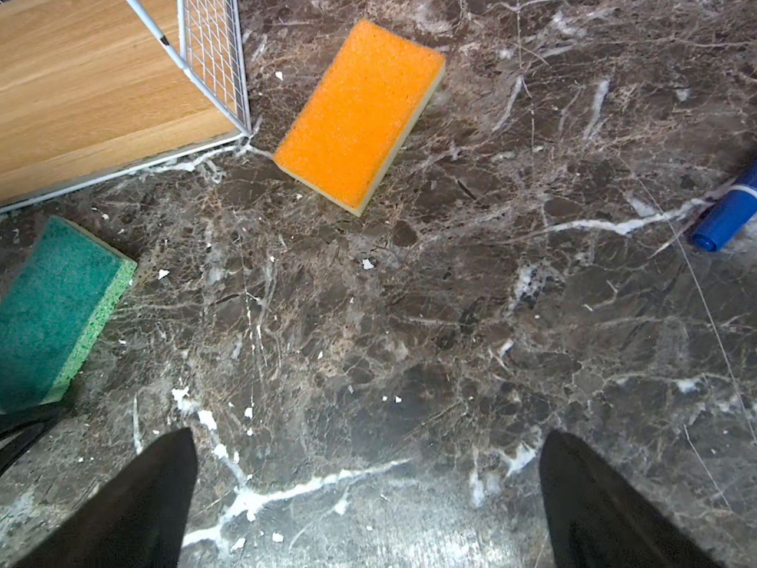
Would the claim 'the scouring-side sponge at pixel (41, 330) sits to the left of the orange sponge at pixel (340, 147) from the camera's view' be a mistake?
no
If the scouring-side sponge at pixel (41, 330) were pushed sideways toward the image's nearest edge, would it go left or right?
left
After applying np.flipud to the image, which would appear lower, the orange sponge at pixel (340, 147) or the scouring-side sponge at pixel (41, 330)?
the orange sponge
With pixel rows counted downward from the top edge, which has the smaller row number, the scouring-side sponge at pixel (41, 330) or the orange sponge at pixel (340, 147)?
the orange sponge
